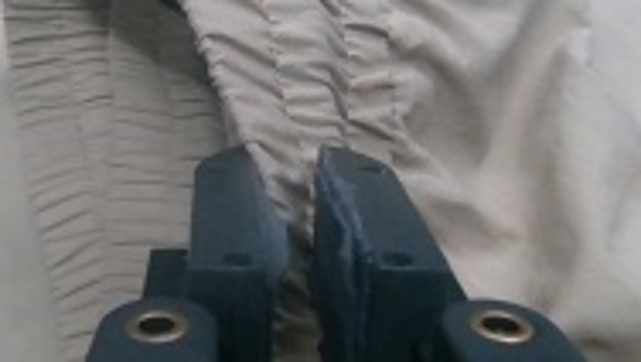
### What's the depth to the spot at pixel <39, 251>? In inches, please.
Around 7 inches

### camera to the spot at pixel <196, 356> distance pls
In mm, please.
Around 66 millimetres

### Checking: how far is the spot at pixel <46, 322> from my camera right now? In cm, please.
Around 16 centimetres

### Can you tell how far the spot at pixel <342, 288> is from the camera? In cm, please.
Around 9 centimetres

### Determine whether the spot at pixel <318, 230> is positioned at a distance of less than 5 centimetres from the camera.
No

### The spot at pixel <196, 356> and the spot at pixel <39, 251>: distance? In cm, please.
Around 13 centimetres

